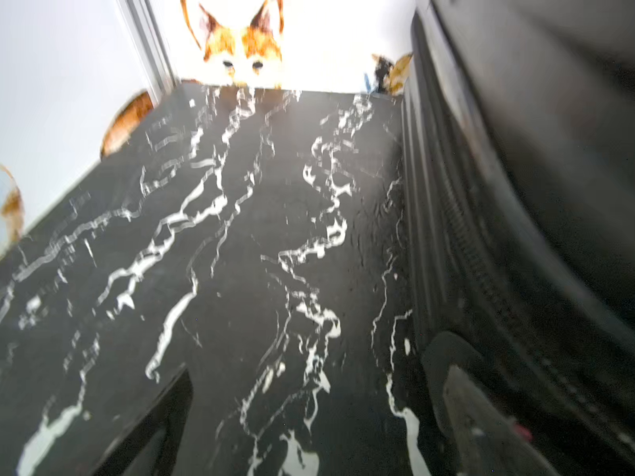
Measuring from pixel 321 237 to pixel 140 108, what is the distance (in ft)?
1.219

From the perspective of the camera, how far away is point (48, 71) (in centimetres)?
27.4

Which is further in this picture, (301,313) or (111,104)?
(111,104)

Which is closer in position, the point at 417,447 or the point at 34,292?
the point at 417,447

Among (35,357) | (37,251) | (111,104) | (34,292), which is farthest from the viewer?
(111,104)

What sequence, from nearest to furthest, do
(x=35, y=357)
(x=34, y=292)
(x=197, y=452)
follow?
(x=197, y=452), (x=35, y=357), (x=34, y=292)

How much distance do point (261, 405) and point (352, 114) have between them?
311 millimetres

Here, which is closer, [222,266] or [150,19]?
[222,266]

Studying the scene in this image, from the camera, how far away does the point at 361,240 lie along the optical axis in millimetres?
209

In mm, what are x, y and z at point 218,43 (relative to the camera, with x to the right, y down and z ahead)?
(-147, -274, 398)

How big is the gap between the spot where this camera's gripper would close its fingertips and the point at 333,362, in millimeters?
59

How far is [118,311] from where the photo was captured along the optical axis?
170 millimetres

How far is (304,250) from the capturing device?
202 millimetres

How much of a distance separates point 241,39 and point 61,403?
438mm

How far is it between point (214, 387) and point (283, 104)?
31.8cm

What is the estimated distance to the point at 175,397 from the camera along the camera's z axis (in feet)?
0.289

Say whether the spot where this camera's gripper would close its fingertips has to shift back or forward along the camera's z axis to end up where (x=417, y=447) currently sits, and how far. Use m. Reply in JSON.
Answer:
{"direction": "forward", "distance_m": 0.032}

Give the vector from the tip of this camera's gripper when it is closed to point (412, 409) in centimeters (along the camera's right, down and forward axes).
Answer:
(4.7, 3.4, 4.2)

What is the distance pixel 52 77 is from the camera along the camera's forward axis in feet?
0.910

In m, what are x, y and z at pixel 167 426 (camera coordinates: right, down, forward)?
(-0.045, 0.053, 0.082)

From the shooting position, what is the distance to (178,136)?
11.83 inches

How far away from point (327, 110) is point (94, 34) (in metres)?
0.293

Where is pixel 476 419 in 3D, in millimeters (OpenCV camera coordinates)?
(49, 52, 82)

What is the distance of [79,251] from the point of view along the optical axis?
0.654ft

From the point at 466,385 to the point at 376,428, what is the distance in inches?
2.66

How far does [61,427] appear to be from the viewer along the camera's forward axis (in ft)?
0.435

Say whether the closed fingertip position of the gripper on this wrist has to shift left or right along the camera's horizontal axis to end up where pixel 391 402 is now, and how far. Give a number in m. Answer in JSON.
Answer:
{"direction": "right", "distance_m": 0.037}
